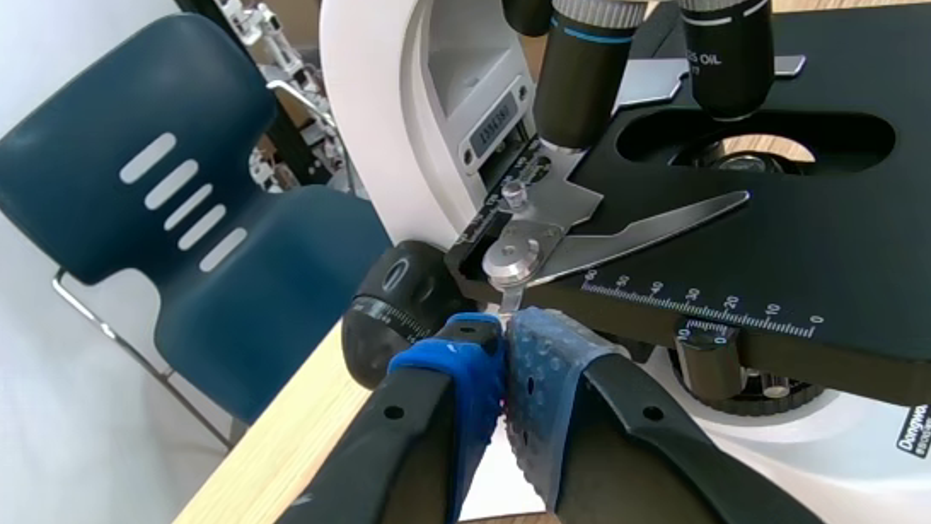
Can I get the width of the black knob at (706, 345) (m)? 0.014 m
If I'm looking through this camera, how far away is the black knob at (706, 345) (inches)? 6.4 in
